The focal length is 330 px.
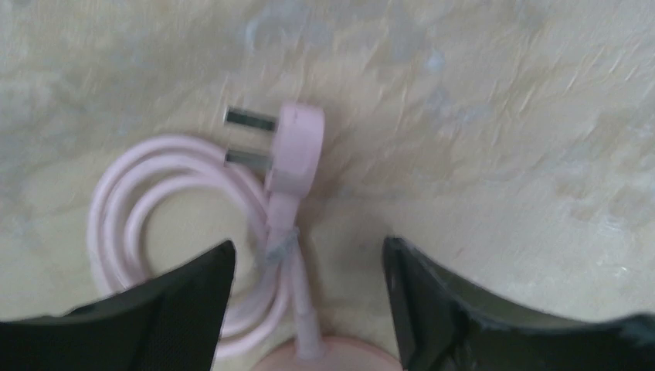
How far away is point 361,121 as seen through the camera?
14.8 cm

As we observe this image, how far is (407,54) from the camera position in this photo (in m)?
0.14

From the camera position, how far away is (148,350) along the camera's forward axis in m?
0.07

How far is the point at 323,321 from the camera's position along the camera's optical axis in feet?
0.53

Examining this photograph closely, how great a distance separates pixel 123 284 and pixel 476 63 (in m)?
0.20

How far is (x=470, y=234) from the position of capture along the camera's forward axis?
14.7 centimetres

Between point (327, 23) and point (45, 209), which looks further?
point (45, 209)

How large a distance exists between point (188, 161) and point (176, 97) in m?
0.03

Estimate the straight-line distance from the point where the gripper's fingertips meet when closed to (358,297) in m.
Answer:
0.04

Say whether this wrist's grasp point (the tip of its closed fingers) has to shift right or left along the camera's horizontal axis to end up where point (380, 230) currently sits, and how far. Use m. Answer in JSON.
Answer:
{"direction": "right", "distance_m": 0.030}

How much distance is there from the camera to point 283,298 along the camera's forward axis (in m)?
0.16

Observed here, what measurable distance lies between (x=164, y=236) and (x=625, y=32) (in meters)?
0.22

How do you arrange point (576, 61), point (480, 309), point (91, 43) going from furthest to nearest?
point (91, 43) → point (576, 61) → point (480, 309)

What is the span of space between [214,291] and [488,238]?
0.375ft

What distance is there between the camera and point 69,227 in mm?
174

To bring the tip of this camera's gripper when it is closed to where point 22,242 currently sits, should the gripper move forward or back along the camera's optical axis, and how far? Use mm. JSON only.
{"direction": "forward", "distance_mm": 31}

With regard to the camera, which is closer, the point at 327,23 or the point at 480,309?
the point at 480,309

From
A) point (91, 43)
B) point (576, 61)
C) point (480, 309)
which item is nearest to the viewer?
point (480, 309)

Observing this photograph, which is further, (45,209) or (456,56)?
(45,209)

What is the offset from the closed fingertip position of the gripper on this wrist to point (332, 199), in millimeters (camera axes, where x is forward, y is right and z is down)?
(5, 8, -19)

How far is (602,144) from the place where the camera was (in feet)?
0.44

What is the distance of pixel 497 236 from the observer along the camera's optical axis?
0.476ft

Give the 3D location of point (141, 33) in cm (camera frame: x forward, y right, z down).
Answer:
(15.7, -9.1, -7.4)

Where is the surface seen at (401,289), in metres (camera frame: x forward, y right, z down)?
(0.107, 0.022, 0.033)

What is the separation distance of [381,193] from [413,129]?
0.03m

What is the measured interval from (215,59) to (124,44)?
0.05m

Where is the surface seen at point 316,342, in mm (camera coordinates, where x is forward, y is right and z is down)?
(163, -8, 76)
